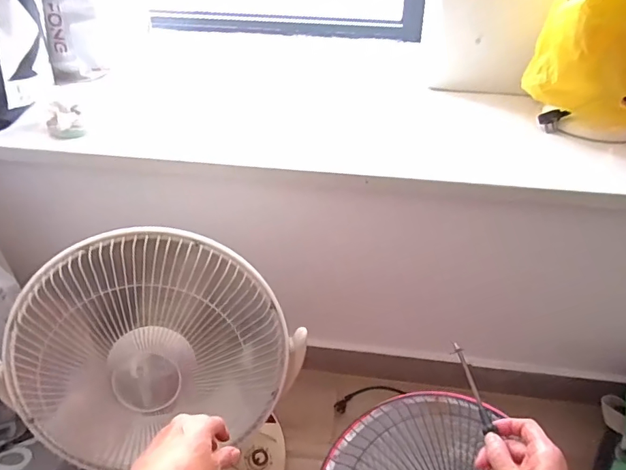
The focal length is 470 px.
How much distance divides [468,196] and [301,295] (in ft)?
1.19

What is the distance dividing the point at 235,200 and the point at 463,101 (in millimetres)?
490

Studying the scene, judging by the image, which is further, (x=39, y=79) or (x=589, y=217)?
(x=39, y=79)

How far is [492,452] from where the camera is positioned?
1.477 ft

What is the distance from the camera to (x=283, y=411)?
1006 mm

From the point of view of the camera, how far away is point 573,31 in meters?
0.71

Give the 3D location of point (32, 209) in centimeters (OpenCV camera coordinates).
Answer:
(-52.0, -4.6, 89.5)

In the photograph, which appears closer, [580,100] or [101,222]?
[580,100]

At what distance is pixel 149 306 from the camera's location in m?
0.66

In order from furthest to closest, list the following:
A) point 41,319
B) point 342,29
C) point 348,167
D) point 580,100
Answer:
point 342,29 → point 348,167 → point 580,100 → point 41,319

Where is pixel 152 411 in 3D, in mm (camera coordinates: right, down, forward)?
(-237, 264, 702)

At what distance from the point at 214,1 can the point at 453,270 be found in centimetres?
95.4

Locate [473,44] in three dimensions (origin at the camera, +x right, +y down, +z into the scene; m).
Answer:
(0.317, -0.373, 0.918)

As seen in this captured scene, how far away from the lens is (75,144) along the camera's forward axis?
838mm

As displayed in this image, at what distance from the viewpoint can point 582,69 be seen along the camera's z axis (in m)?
0.73

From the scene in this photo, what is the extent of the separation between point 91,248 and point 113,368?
17.2 centimetres

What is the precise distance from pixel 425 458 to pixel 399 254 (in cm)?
37.9

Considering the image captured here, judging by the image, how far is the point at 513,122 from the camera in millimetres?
879

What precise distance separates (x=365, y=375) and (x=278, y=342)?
1.418 feet

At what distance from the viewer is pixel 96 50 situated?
1.10 m

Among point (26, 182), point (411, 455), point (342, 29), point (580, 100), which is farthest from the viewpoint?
point (342, 29)

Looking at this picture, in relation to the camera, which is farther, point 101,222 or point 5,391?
point 101,222

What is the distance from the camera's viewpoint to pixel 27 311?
2.137 ft
